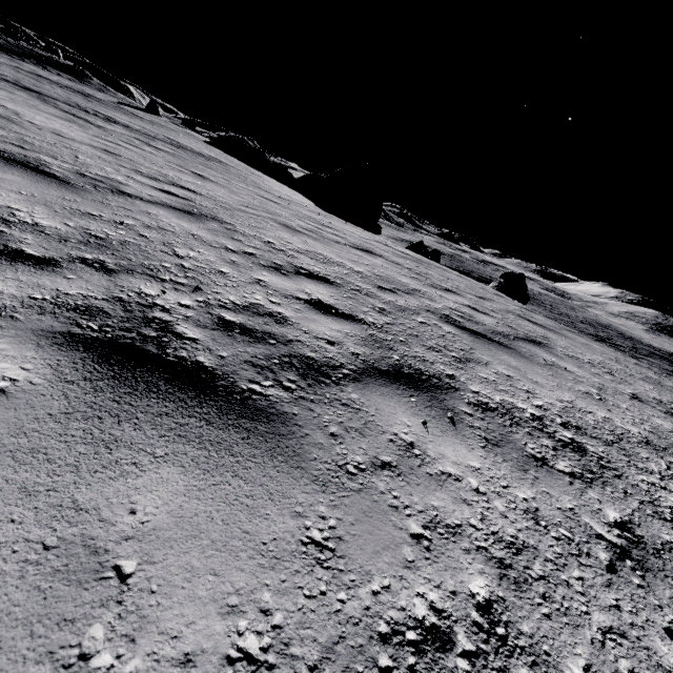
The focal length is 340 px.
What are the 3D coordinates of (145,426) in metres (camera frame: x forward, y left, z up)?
(1.33, 0.76, -0.36)

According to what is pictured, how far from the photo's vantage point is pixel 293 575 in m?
1.05

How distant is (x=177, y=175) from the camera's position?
7801mm

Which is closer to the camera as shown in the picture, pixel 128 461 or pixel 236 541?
pixel 236 541

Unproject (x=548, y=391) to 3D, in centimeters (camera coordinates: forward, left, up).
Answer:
(360, -226, -59)

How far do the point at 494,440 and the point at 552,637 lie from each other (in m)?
1.18

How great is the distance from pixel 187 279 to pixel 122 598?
2.34m

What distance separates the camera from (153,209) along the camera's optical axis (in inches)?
170

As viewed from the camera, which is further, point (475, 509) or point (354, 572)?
point (475, 509)

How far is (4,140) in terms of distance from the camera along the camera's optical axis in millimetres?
4664

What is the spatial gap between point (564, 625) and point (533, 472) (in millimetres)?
949

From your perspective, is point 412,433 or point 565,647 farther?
point 412,433

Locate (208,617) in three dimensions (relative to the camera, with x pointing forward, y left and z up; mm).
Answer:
(878, 334, -734)

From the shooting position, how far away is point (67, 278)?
6.89 feet

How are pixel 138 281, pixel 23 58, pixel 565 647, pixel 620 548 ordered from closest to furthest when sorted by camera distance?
pixel 565 647
pixel 620 548
pixel 138 281
pixel 23 58

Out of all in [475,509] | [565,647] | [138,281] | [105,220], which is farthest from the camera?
[105,220]

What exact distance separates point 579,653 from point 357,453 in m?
1.03

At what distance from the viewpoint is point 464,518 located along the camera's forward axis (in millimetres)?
1525

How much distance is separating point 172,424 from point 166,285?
1.48 metres

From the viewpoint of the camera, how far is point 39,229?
8.41ft

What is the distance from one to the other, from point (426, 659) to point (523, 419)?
7.14ft

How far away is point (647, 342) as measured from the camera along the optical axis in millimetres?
58094

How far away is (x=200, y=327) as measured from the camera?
217 cm
